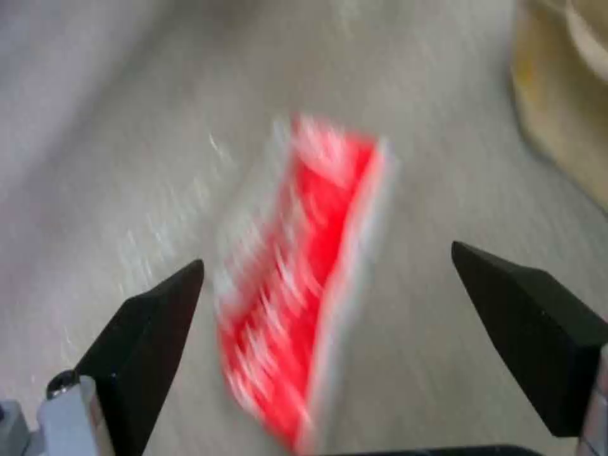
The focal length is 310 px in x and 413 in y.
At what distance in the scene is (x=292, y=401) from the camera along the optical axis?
18.5cm

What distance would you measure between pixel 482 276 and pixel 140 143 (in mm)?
307

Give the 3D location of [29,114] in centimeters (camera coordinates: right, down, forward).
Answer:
(-33.8, -10.2, 38.2)

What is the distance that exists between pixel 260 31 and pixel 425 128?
0.18 m

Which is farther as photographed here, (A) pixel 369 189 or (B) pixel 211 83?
(B) pixel 211 83

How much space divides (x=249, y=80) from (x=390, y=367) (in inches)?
8.72

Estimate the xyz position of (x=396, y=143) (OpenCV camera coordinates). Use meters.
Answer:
(0.068, -0.044, 0.229)

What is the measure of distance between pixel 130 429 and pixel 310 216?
0.509 feet

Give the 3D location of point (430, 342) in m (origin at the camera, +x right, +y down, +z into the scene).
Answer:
(0.075, 0.053, 0.183)

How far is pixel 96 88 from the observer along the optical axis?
35.8cm

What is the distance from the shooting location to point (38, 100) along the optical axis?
1.263 ft

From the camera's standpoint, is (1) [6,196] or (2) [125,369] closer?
(2) [125,369]

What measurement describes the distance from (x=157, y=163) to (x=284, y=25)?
6.15 inches

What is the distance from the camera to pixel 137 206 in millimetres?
281

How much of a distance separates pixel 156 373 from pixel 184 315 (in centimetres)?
2.2

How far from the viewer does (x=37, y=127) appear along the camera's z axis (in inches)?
14.41

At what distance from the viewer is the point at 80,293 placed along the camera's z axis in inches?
10.53

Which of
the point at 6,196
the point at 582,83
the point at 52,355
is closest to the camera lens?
the point at 582,83

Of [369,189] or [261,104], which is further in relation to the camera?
[261,104]

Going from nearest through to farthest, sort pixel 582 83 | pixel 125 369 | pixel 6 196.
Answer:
pixel 125 369 → pixel 582 83 → pixel 6 196

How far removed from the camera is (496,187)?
20.0cm

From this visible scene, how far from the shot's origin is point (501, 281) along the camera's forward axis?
9.8cm

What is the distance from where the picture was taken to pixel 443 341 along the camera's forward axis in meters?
0.18
